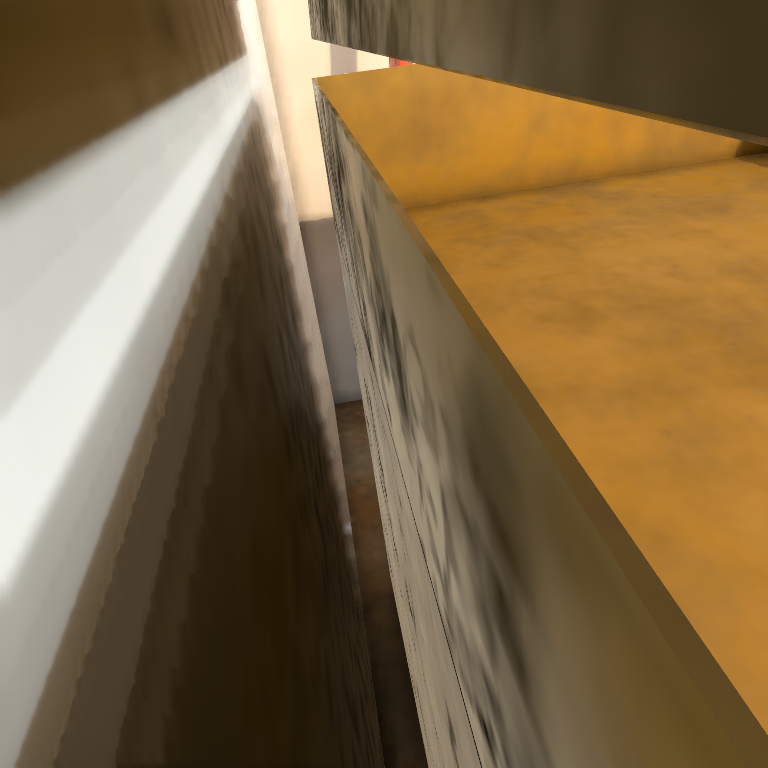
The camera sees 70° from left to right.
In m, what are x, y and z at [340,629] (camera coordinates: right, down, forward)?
(-0.042, 0.237, 0.531)

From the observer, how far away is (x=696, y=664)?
0.048 meters

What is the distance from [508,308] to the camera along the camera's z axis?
47.2 centimetres

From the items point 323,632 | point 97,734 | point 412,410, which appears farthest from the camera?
point 323,632

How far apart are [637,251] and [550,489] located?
21.36 inches

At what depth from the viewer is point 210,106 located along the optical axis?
11.75 inches

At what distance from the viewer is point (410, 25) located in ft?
0.463

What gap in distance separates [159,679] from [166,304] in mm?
95

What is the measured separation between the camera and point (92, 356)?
102 millimetres

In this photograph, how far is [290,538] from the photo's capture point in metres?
0.311

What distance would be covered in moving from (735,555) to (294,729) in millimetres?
207

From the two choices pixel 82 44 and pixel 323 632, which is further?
pixel 323 632

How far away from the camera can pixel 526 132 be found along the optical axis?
0.727m

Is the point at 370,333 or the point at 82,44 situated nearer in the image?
the point at 82,44

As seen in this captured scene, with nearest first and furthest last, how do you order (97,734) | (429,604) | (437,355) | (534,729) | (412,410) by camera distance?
(97,734) → (534,729) → (437,355) → (412,410) → (429,604)

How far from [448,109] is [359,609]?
83.3 cm

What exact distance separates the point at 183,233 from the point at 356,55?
131.2cm

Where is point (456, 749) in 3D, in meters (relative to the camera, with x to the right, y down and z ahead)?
(0.039, 0.196, 0.294)

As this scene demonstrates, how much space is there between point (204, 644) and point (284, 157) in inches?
50.89

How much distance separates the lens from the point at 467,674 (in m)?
0.194

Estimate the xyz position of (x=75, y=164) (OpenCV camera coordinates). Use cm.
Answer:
(-6.2, -4.4, 11.0)

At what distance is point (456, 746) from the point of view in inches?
11.46

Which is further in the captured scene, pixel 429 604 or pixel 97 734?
pixel 429 604
